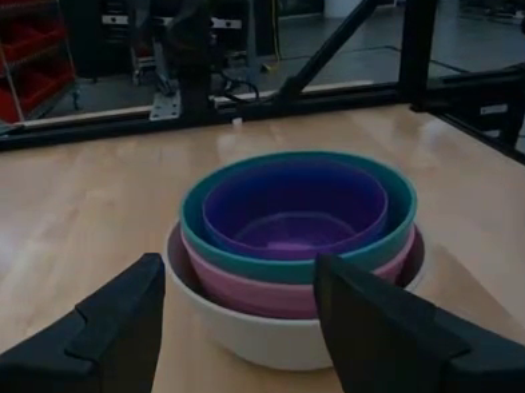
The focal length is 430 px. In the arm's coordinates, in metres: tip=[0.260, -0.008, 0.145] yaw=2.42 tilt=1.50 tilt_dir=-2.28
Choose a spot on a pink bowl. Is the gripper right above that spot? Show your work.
Pink bowl: at (246, 285)
Spot straight below the gripper: below the image
Gap right in the image: about 0.002 m
Gap up in the image: about 0.102 m
Image right, in the arm's axes = (cos(yaw), sin(yaw)) = (cos(2.42), sin(2.42)) = (-0.751, 0.661)
Image up, in the arm's axes = (-sin(yaw), cos(yaw)) = (-0.661, -0.751)
Move = gap right * image right + gap up * image up = 0.002 * (-0.751, 0.661) + 0.102 * (-0.661, -0.751) = (-0.069, -0.075) m
New position = tip + move = (0.260, -0.008) + (-0.069, -0.075) = (0.191, -0.083) m
Length of the move = sqrt((-0.069)^2 + (-0.075)^2) = 0.102 m
Lined up (within 0.02 m)? 0.102 >= 0.02, so no
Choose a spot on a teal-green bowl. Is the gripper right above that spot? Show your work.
Teal-green bowl: at (217, 237)
Spot straight below the gripper: below the image
Gap right in the image: about -0.012 m
Gap up in the image: about 0.142 m
Image right, in the arm's axes = (cos(yaw), sin(yaw)) = (cos(2.42), sin(2.42)) = (-0.751, 0.661)
Image up, in the arm's axes = (-sin(yaw), cos(yaw)) = (-0.661, -0.751)
Move = gap right * image right + gap up * image up = -0.012 * (-0.751, 0.661) + 0.142 * (-0.661, -0.751) = (-0.085, -0.115) m
New position = tip + move = (0.260, -0.008) + (-0.085, -0.115) = (0.175, -0.123) m
Length of the move = sqrt((-0.085)^2 + (-0.115)^2) = 0.143 m
Lined up (within 0.02 m)? 0.143 >= 0.02, so no
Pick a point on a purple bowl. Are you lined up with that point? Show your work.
Purple bowl: at (295, 211)
Spot straight below the gripper: below the image
Gap right in the image: about 0.049 m
Gap up in the image: about 0.218 m
Image right, in the arm's axes = (cos(yaw), sin(yaw)) = (cos(2.42), sin(2.42)) = (-0.751, 0.661)
Image up, in the arm's axes = (-sin(yaw), cos(yaw)) = (-0.661, -0.751)
Move = gap right * image right + gap up * image up = 0.049 * (-0.751, 0.661) + 0.218 * (-0.661, -0.751) = (-0.181, -0.131) m
New position = tip + move = (0.260, -0.008) + (-0.181, -0.131) = (0.079, -0.139) m
Length of the move = sqrt((-0.181)^2 + (-0.131)^2) = 0.223 m
Lined up (within 0.02 m)? 0.223 >= 0.02, so no
